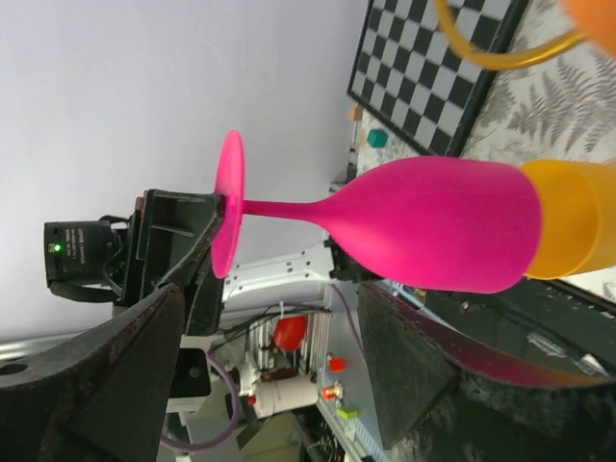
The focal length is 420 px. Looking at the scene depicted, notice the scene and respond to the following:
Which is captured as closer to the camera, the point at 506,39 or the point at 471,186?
the point at 471,186

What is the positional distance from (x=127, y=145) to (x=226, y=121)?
194 millimetres

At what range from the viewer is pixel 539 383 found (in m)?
0.056

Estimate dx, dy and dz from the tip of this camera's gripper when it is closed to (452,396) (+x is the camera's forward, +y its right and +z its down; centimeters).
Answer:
(-7.7, 3.8, 0.8)

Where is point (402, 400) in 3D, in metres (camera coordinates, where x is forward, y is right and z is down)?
(0.098, 0.022, 0.040)

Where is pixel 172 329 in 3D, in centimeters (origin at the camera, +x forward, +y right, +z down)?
(12.5, -4.2, 3.1)

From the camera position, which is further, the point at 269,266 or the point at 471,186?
the point at 269,266

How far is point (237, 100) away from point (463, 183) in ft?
2.163

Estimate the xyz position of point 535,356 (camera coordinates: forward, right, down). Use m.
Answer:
(0.497, 0.260, 0.145)

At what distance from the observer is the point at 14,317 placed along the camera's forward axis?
75.8 centimetres

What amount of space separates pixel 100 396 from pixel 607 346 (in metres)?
0.493

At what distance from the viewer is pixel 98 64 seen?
27.02 inches

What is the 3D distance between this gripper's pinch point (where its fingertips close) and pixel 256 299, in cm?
83.7

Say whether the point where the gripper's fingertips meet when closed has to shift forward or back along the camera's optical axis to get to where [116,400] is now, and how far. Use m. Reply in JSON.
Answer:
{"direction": "back", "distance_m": 0.067}

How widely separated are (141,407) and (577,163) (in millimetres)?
304

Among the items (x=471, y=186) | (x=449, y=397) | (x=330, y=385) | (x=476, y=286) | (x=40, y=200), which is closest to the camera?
(x=449, y=397)

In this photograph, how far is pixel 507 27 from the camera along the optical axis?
49.0 centimetres

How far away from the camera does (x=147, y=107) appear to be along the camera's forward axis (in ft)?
2.429

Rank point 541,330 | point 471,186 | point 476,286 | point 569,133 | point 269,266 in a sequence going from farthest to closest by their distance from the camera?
point 269,266 > point 541,330 > point 569,133 > point 476,286 > point 471,186

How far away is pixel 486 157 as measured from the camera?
1.803ft

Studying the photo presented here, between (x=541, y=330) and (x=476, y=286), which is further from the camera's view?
(x=541, y=330)

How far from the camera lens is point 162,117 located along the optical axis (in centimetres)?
75.6

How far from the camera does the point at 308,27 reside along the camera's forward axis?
816mm

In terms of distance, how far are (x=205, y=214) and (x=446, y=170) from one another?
13.8 centimetres

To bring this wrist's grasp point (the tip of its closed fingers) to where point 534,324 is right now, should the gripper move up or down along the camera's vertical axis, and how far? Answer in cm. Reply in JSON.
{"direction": "down", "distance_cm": 8.8}

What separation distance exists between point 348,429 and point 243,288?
496 mm

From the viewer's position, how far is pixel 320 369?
3.475 feet
